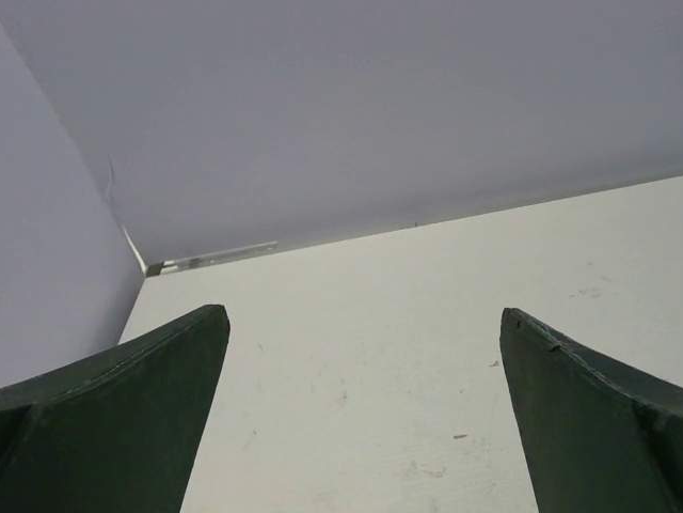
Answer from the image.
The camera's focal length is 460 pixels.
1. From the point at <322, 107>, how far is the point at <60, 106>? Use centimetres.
33.3
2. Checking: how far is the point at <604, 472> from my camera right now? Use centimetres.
7.5
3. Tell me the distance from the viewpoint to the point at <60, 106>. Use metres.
0.614
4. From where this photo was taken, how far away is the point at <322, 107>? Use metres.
0.633
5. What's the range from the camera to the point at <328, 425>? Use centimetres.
45.7
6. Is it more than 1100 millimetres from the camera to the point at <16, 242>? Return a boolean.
False
